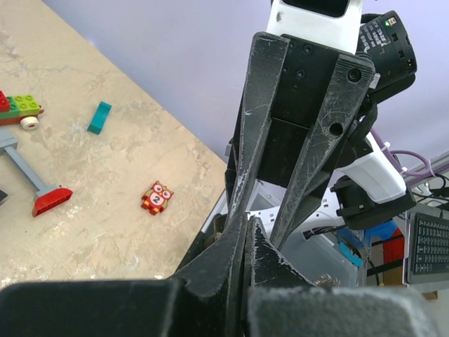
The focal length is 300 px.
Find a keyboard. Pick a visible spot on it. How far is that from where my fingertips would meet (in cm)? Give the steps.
Where the fingertips would meet: at (247, 220), depth ≈ 14.8 cm
Keyboard: at (438, 239), depth ≈ 69.9 cm
Forward = object depth − fingertip depth = 69.9 − 14.8 = 55.1 cm
Right of the fingertips ≈ 41.4 cm
Down from the fingertips ≈ 13.4 cm
Straight-line distance = √(forward² + right² + down²) = √(55.1² + 41.4² + 13.4²) = 70.2 cm
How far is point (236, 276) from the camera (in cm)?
8.0
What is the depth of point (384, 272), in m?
2.171
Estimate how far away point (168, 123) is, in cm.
81.5
